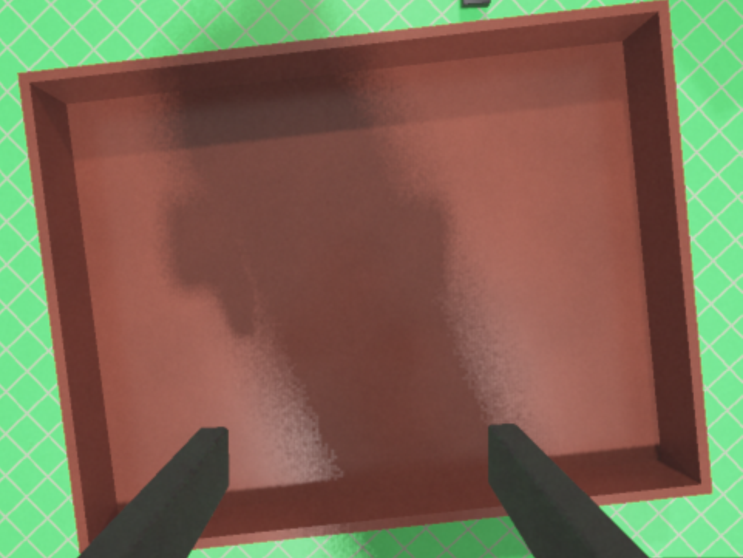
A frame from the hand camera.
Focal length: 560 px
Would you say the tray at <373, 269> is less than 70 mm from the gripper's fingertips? No
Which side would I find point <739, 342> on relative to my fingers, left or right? Right
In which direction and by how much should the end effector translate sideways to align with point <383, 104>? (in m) 0.012 m to the right
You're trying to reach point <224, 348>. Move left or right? Left
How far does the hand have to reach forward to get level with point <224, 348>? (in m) 0.098 m
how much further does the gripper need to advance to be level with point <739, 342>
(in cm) 10.4 cm
